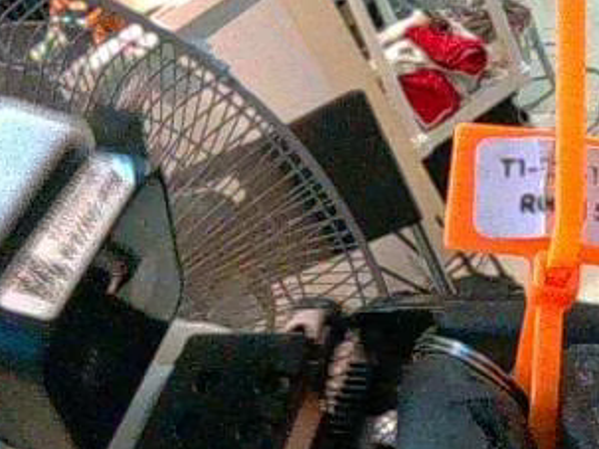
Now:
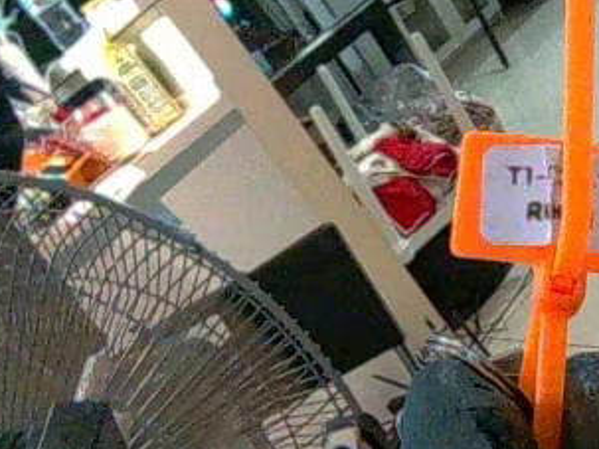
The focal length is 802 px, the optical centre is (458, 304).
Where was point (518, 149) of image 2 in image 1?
moved
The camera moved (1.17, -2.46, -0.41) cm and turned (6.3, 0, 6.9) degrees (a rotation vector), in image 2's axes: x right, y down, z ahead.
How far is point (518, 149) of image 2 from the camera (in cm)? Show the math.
Match in image 1: it moved, so can't triangulate
Depth by eye ~ 10.1 cm
